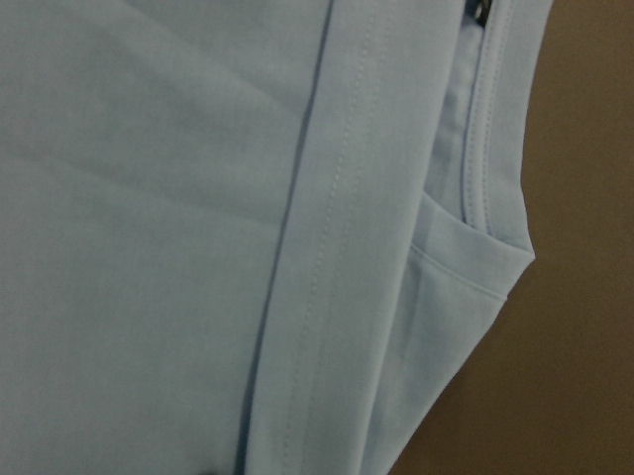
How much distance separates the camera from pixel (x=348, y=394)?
0.148 m.
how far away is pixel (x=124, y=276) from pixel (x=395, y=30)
0.116 m.
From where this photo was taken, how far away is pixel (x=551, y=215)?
0.170 m.
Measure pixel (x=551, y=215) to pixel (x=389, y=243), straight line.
0.067 m.
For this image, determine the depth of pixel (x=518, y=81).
0.166 m.
